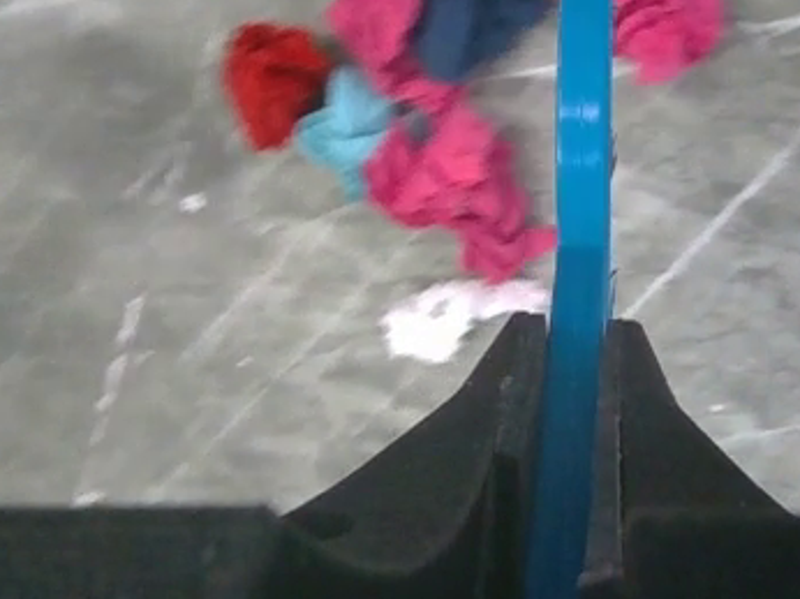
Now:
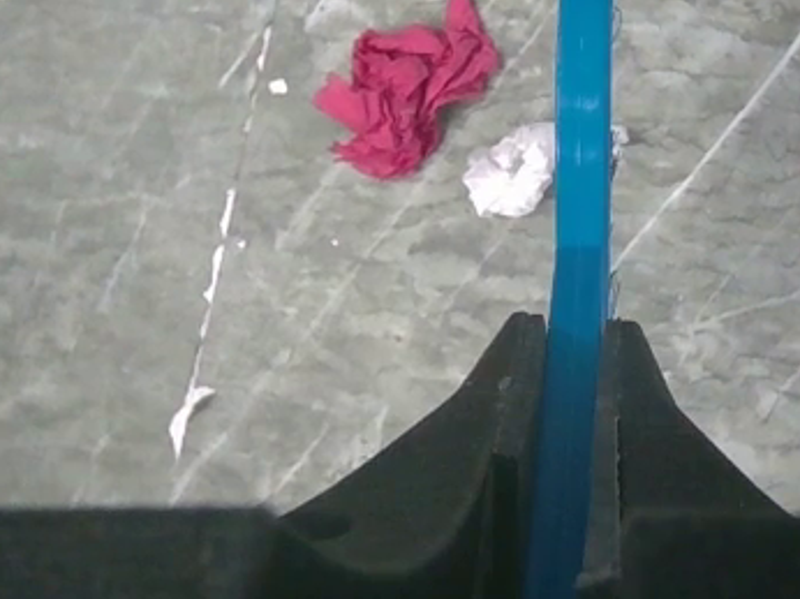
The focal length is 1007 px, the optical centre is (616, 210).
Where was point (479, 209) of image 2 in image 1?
[395, 350]
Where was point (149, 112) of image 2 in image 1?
[46, 214]
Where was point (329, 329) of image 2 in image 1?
[232, 445]
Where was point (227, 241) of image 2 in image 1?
[127, 352]
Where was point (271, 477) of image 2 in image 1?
hidden
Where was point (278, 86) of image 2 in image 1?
[192, 203]
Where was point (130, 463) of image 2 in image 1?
hidden
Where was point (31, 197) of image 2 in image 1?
out of view
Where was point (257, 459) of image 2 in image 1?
hidden
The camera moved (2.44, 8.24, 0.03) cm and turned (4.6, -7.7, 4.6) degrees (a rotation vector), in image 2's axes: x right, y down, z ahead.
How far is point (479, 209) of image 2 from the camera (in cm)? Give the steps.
Same point in image 1: (395, 350)
Lens distortion: small
Corrected for the turn = (395, 350) rotated by (-4.6, 7.7, -4.6) degrees = (546, 442)
Shift in y = 442 - 209 = 233 px
Pixels from centre = 442 - 210 = 232 px
Depth = (focal length * move down - pixels from centre * move ahead) / shift = (1007 * 8.24 - 232 * 0.03) / 233 = (8297.68 - 6.96) / 233 = 8290.72 / 233 = 35.6 cm
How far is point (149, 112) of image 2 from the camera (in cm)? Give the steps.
Same point in image 1: (46, 214)
Lens distortion: small
Corrected for the turn = (46, 214) rotated by (-4.6, 7.7, -4.6) degrees = (216, 330)
Shift in y = 330 - 112 = 218 px
Pixels from centre = 330 - 210 = 120 px
Depth = (focal length * move down - pixels from centre * move ahead) / shift = (1007 * 8.24 - 120 * 0.03) / 218 = (8297.68 - 3.6) / 218 = 8294.08 / 218 = 38.0 cm
